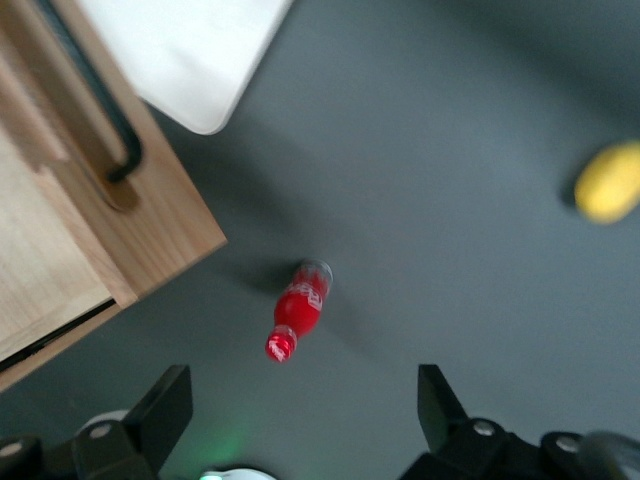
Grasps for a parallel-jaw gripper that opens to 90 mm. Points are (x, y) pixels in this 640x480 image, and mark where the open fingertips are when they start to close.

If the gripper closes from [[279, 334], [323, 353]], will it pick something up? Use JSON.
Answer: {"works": false, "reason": "finger_hits_object"}

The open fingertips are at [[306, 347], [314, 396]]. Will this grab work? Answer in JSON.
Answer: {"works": false, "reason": "finger_hits_object"}

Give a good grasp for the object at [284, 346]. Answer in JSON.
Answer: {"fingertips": [[263, 324], [307, 344]]}

